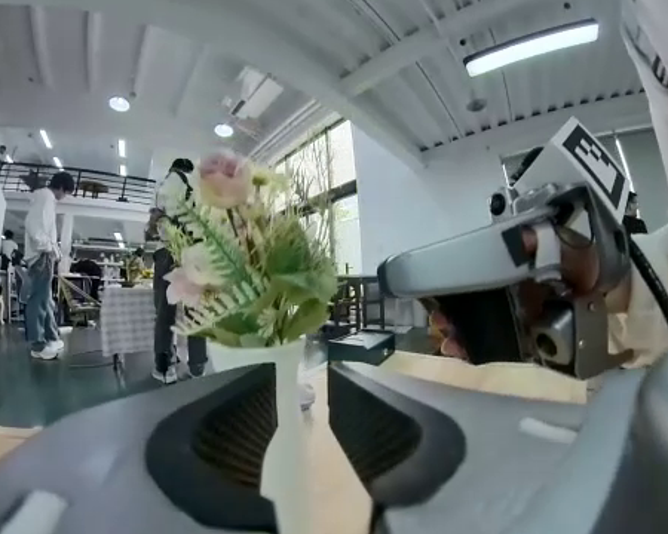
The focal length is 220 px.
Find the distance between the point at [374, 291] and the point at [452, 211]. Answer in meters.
1.59
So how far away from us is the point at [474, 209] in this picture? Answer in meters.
2.82
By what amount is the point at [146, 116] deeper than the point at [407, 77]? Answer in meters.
2.37
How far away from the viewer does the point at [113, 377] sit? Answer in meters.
1.08
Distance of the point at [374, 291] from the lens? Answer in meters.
2.89
